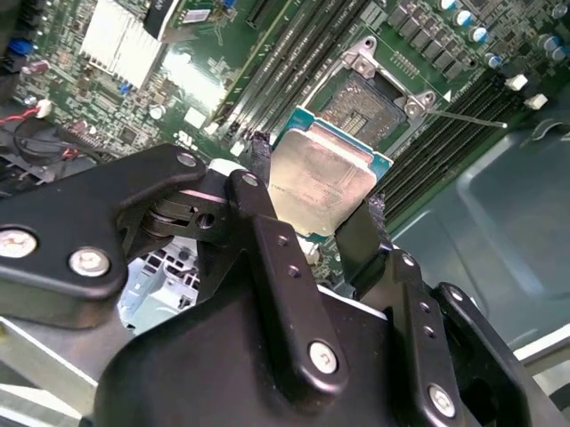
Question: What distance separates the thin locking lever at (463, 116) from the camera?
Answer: Around 0.246 metres

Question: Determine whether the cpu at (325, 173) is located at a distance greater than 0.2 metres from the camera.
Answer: No

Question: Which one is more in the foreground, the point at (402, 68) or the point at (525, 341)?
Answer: The point at (525, 341)

